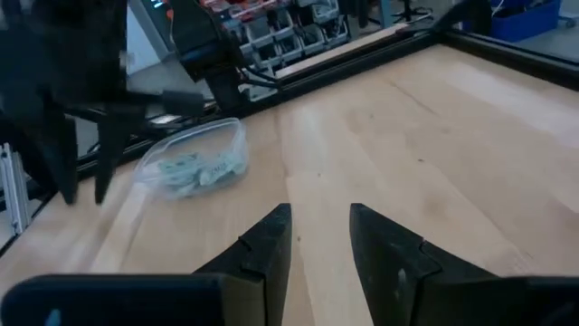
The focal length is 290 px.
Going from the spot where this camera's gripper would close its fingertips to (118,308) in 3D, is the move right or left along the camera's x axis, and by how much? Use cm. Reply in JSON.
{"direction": "left", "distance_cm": 3.2}

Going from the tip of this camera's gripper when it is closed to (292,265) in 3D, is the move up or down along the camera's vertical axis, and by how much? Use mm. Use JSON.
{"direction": "down", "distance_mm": 63}

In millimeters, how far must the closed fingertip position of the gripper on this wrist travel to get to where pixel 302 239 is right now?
154

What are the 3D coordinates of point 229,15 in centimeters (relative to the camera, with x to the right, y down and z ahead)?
(-40.1, -97.3, 190.4)

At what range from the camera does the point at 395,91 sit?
16.15 inches

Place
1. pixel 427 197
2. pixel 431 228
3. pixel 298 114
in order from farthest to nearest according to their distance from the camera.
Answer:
pixel 298 114, pixel 427 197, pixel 431 228

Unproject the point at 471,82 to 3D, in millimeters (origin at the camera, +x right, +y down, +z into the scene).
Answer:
(224, -102, 361)

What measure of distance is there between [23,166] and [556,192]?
706mm

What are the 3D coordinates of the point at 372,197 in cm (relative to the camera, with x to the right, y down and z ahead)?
(7.4, 3.0, 26.8)

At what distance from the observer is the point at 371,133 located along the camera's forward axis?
34.8 cm

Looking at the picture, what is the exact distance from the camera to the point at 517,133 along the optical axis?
26.8 cm

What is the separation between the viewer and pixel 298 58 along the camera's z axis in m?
2.025

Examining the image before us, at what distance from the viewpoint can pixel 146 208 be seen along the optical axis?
38.5 cm

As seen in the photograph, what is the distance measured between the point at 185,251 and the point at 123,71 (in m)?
0.175

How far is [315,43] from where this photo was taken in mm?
2014

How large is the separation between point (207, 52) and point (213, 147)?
5.85 inches

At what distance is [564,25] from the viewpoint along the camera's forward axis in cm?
211.5

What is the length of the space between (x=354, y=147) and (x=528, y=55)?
225mm

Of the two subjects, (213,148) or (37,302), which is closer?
(37,302)

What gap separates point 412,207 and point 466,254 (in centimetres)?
5.5

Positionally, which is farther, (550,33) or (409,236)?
(550,33)

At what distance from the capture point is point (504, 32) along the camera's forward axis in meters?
2.110

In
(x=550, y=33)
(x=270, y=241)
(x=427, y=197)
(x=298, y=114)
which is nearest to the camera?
(x=270, y=241)

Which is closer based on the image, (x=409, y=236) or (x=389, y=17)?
(x=409, y=236)

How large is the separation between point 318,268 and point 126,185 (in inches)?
14.54

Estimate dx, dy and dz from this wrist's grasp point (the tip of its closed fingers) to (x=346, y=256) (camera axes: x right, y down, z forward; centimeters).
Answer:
(3.2, 5.2, 11.9)

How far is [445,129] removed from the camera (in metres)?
0.308
